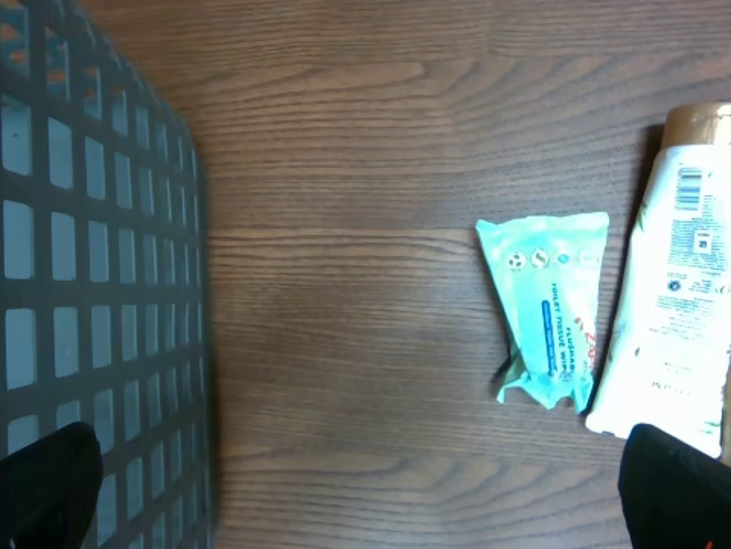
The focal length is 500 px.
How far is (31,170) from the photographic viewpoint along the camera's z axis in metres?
0.17

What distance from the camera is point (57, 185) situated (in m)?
0.18

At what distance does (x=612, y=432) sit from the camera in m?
0.32

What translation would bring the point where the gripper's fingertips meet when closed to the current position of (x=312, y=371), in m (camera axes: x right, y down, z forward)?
(-0.035, 0.037, 0.268)

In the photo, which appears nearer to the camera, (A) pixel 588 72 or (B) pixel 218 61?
(A) pixel 588 72

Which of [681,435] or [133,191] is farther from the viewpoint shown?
[681,435]

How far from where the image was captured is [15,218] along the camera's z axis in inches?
6.20

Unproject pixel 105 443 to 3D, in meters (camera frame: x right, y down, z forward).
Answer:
(-0.048, 0.031, 0.090)

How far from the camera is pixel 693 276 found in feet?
0.99

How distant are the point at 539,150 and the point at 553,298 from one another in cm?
10.7

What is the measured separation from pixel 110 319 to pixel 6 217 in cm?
7.1

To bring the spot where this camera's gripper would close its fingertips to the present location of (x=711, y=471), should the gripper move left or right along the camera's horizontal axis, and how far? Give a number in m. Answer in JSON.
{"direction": "right", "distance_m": 0.055}

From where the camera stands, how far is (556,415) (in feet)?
1.12

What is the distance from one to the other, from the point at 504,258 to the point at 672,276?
0.10 meters

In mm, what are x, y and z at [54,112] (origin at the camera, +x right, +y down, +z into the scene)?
(-117, -61, 181)

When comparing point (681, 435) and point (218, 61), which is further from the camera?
point (218, 61)

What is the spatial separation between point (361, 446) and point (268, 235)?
6.65 inches

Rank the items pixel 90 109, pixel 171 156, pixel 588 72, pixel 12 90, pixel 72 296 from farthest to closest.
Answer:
1. pixel 588 72
2. pixel 171 156
3. pixel 90 109
4. pixel 72 296
5. pixel 12 90

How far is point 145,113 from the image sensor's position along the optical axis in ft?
0.86

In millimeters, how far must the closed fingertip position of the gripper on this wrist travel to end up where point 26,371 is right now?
126

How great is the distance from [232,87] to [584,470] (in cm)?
37.7

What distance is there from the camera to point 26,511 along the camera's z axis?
6.9 cm

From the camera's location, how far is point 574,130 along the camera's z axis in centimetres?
34.6

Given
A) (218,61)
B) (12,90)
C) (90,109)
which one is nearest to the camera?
(12,90)

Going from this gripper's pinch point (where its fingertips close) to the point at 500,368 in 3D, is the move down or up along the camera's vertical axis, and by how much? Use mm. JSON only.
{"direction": "down", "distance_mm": 31}

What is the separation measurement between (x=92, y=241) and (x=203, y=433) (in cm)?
17.7

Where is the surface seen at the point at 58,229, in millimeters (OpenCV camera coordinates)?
(-114, -17, 180)
